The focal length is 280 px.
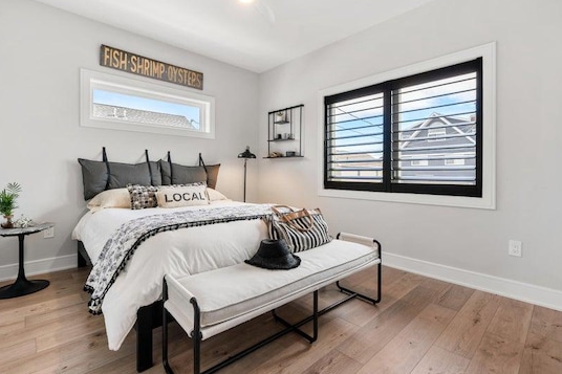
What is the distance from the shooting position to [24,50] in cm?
274

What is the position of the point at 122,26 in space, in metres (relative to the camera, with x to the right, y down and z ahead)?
(-1.83, -1.86, 3.24)

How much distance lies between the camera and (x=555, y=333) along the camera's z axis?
176 centimetres

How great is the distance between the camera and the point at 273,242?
5.87 ft

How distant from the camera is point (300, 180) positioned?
3997 millimetres

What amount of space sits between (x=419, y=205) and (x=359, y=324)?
145 centimetres

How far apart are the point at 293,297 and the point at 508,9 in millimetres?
2810

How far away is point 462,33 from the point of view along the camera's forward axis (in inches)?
96.9

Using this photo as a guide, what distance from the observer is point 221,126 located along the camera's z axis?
13.9 ft

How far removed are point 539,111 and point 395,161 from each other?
3.93 feet

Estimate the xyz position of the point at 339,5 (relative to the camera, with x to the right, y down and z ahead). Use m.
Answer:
(0.58, -1.81, 2.73)

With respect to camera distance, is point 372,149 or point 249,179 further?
point 249,179

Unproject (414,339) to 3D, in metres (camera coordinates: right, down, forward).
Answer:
(0.82, 0.94, 1.73)

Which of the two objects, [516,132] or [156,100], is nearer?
[516,132]

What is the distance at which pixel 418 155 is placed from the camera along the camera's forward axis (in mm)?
2786

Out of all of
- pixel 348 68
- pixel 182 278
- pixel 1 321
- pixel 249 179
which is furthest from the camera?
pixel 249 179

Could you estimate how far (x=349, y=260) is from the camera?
1.97 metres

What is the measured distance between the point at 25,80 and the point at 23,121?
1.30ft

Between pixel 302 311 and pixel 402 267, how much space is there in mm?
1395

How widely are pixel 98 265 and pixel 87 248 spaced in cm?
76

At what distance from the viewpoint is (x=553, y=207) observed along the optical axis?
2.08m

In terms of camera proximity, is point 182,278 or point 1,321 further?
point 1,321

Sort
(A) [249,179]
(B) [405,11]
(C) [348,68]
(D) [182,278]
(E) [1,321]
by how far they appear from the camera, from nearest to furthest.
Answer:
(D) [182,278], (E) [1,321], (B) [405,11], (C) [348,68], (A) [249,179]
